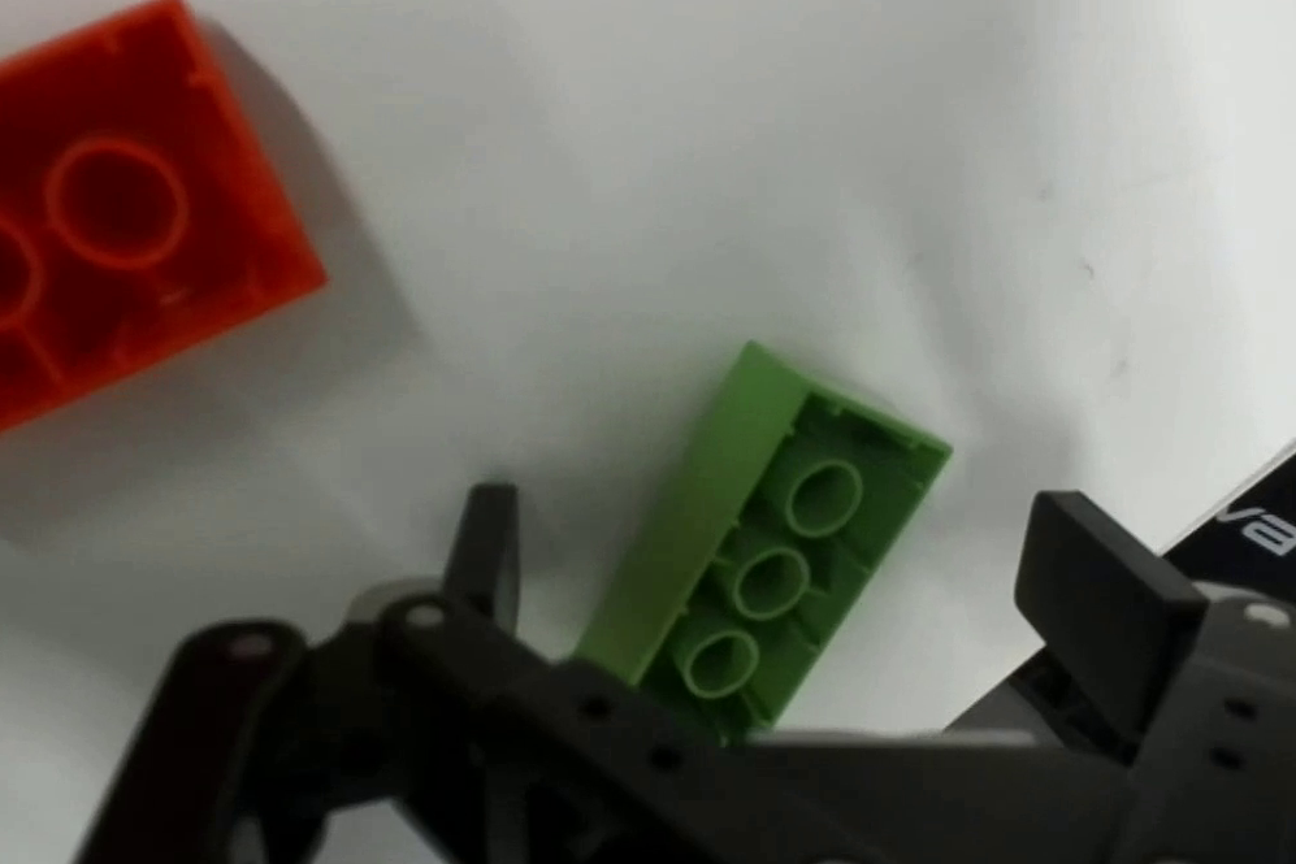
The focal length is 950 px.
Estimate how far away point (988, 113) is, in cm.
15.1
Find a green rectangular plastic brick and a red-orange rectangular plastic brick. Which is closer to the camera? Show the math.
Green rectangular plastic brick: pixel (794, 491), depth ≈ 15.3 cm
Red-orange rectangular plastic brick: pixel (26, 231), depth ≈ 10.1 cm
Depths: 10.1 < 15.3
Closer: red-orange rectangular plastic brick
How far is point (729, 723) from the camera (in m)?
0.174
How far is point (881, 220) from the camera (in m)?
0.154
